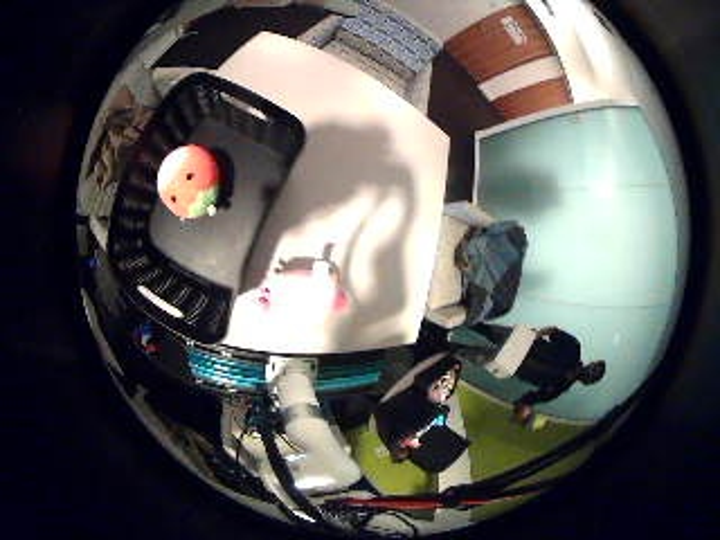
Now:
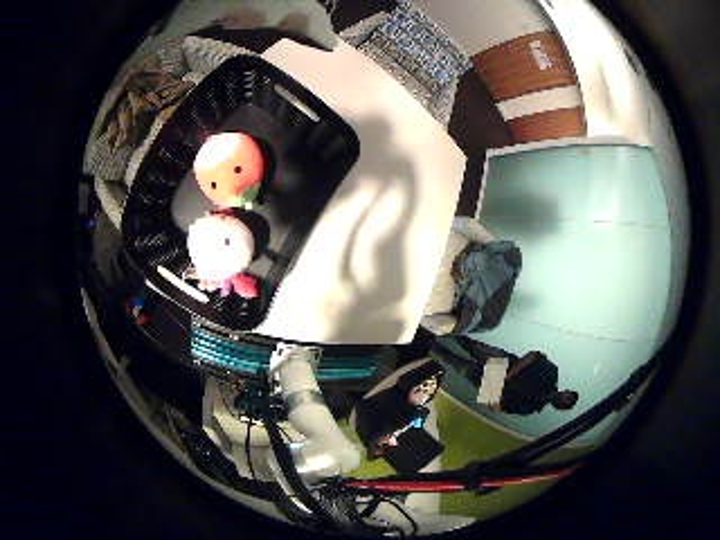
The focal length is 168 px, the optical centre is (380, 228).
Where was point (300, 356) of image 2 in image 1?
[296, 369]
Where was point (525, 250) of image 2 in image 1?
[528, 228]
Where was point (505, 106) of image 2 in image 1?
[487, 87]
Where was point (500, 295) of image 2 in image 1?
[509, 278]
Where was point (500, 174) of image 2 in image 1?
[492, 154]
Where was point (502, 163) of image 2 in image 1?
[493, 142]
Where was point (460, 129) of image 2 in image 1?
[441, 113]
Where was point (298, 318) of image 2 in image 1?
[282, 330]
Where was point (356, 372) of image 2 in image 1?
[361, 379]
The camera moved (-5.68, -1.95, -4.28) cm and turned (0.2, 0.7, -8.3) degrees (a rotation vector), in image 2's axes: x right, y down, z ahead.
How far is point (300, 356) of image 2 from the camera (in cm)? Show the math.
Match in image 1: (296, 369)
Lens distortion: too large to triangulate
Estimated depth ≈ 36.2 cm
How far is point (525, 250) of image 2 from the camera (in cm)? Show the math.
Match in image 1: (528, 228)
Lens distortion: too large to triangulate
Estimated depth ≈ 158.5 cm
